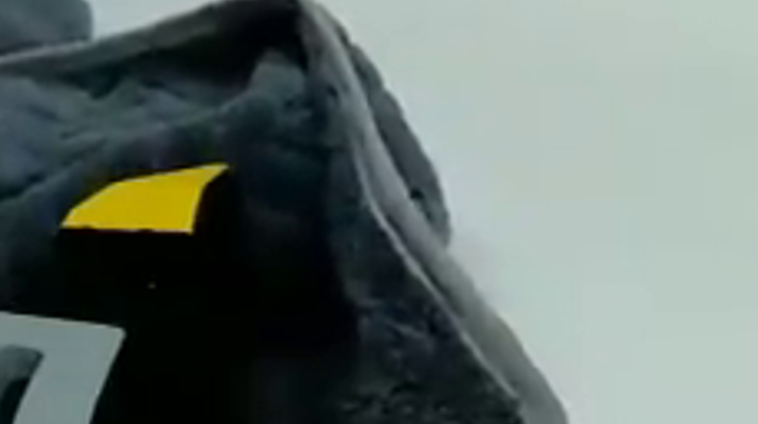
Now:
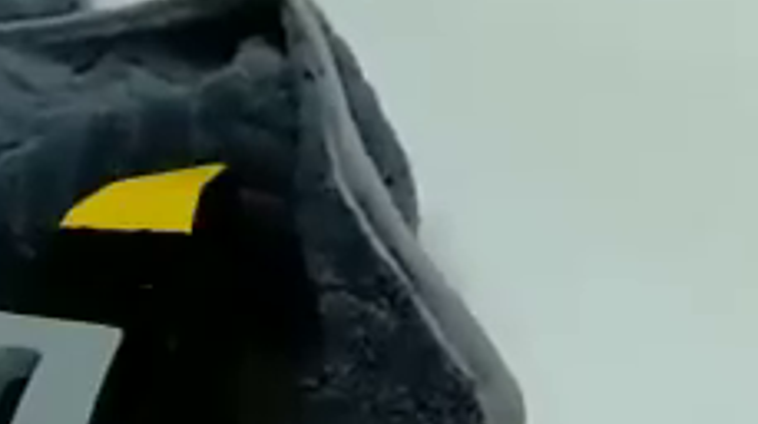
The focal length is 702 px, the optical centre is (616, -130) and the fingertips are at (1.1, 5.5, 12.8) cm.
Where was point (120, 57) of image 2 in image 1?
[139, 82]
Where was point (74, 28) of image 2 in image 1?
[91, 53]
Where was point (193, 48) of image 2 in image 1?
[213, 67]
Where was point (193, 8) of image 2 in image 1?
[210, 25]
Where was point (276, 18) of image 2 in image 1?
[294, 32]
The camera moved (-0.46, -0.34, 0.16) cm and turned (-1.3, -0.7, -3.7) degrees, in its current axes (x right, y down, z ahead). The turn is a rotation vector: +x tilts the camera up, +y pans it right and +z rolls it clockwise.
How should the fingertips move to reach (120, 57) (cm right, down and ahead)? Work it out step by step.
In image 1: (139, 82)
Lens distortion: too large to triangulate
Depth by eye ≈ 17.4 cm
Right of the camera ≈ -15.6 cm
Down from the camera ≈ 5.9 cm
From the fingertips = (right, down, depth) − fingertips = (-15.6, 5.9, 17.4) − (1.1, 5.5, 12.8) = (-16.7, 0.4, 4.6) cm
Between the fingers? no
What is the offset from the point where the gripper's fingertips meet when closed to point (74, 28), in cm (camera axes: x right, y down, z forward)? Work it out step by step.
In image 1: (91, 53)
Lens distortion: too large to triangulate
Depth by eye ≈ 17.5 cm
Right of the camera ≈ -17.8 cm
Down from the camera ≈ 5.2 cm
From the fingertips = (right, down, depth) − fingertips = (-17.8, 5.2, 17.5) − (1.1, 5.5, 12.8) = (-18.9, -0.3, 4.7) cm
Between the fingers? no
